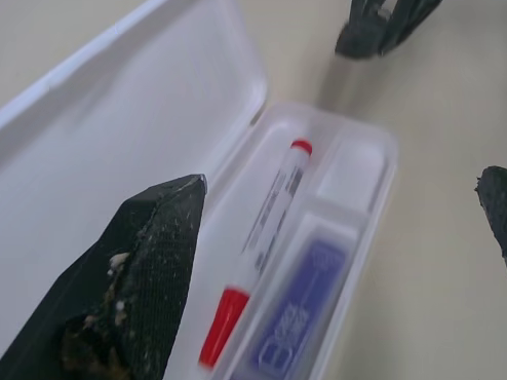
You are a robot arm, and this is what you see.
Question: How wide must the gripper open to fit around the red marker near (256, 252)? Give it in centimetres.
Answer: 1.4 cm

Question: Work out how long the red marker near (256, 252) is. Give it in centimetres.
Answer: 13.2 cm

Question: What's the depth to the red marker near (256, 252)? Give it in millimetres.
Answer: 208 mm

